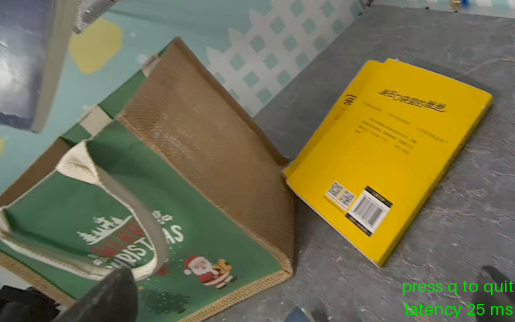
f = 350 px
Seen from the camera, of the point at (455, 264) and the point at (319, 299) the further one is the point at (319, 299).
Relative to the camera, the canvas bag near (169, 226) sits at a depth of 39.3 cm.
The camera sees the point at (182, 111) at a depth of 38.0 cm.
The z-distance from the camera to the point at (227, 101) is 47.4 cm.
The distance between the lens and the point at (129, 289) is 10.8 cm.
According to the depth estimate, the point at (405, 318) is 29.9 cm from the camera.
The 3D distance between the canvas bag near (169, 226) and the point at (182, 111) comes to 11.2 cm.
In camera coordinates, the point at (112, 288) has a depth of 10.1 cm.
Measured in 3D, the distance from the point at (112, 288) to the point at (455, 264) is 28.5 cm.
